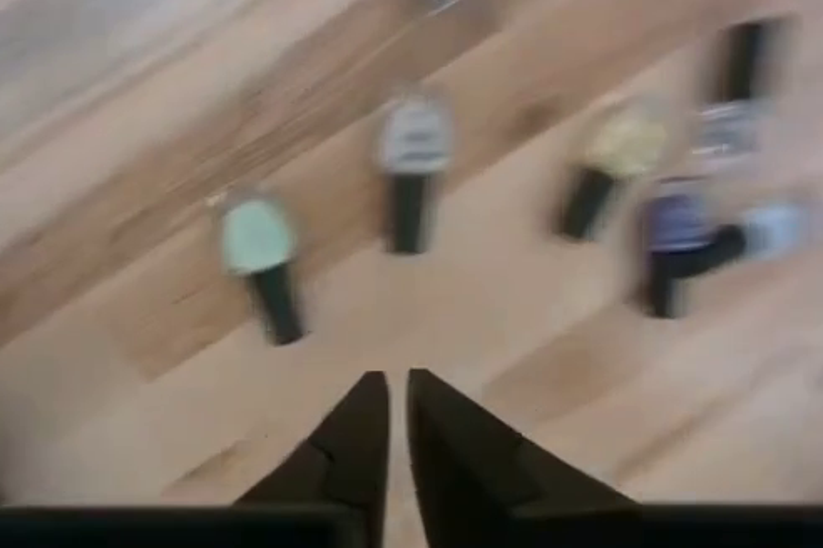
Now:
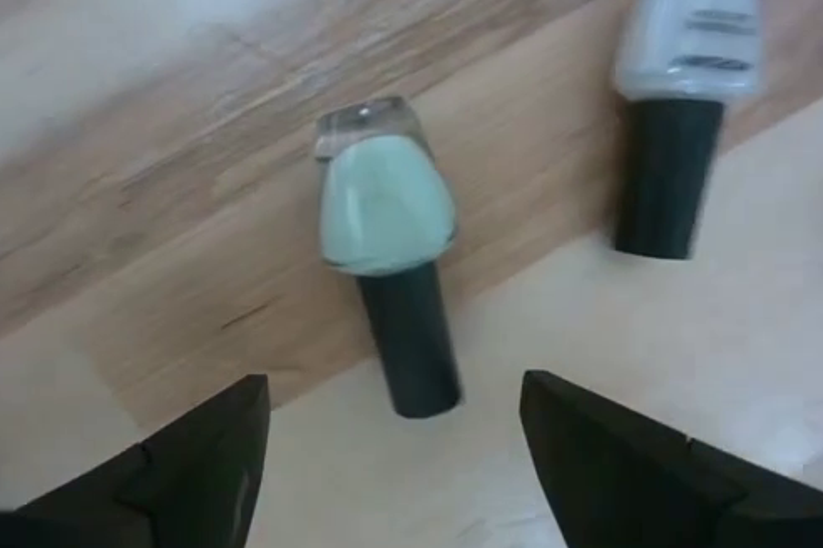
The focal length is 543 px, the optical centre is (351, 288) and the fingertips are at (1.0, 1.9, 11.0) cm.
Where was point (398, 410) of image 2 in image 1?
[274, 341]
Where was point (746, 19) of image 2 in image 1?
[436, 134]
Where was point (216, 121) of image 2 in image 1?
[162, 192]
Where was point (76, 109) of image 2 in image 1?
[83, 191]
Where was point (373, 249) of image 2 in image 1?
[250, 261]
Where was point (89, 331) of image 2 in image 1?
[98, 311]
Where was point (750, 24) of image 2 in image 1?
[439, 135]
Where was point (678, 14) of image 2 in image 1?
[399, 134]
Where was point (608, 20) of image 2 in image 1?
[370, 129]
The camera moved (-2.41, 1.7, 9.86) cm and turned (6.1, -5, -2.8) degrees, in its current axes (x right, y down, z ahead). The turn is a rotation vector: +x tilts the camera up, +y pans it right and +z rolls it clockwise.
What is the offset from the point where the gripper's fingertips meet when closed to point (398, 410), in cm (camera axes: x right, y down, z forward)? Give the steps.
In image 1: (274, 341)
Lens distortion: small
With the camera's turn undone = (274, 341) rotated by (-6.1, 5, 2.8) degrees = (317, 397)
Disparity in x = 317 - 398 = -81 px
Pixels from centre = 317 - 351 = -34 px
Depth = (focal length * move right - pixels from centre * move ahead) / disparity = (543 * (-2.41) - (-34) * 9.86) / (-81) = (-1308.63 - (-335.24)) / (-81) = -973.39 / (-81) = 12.0 cm
Right of the camera = (x - centre x) * depth / focal length = (398 - 351) * 12.0 / 543 = 1.0 cm
Down from the camera = (y - centre y) * depth / focal length = (410 - 288) * 12.0 / 543 = 2.7 cm
From the fingertips = (right, down, depth) - fingertips = (1.0, 2.7, 12.0) - (1.0, 1.9, 11.0) = (0.0, 0.8, 1.0) cm
If I closed now, would that point be between the fingertips? maybe
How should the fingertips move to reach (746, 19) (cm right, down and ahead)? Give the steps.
In image 1: (436, 134)
Lens distortion: small
With the camera's turn undone = (436, 134) rotated by (-6.1, 5, 2.8) degrees = (489, 198)
Disparity in x = 489 - 746 = -257 px
Pixels from centre = 489 - 351 = 138 px
Depth = (focal length * move right - pixels from centre * move ahead) / disparity = (543 * (-2.41) - 138 * 9.86) / (-257) = (-1308.63 - 1360.68) / (-257) = -2669.31 / (-257) = 10.4 cm
Right of the camera = (x - centre x) * depth / focal length = (746 - 351) * 10.4 / 543 = 7.6 cm
Down from the camera = (y - centre y) * depth / focal length = (19 - 288) * 10.4 / 543 = -5.2 cm
From the fingertips = (right, down, depth) - fingertips = (7.6, -5.2, 10.4) - (1.0, 1.9, 11.0) = (6.6, -7.1, -0.6) cm
If I closed now, would that point be between the fingertips? no
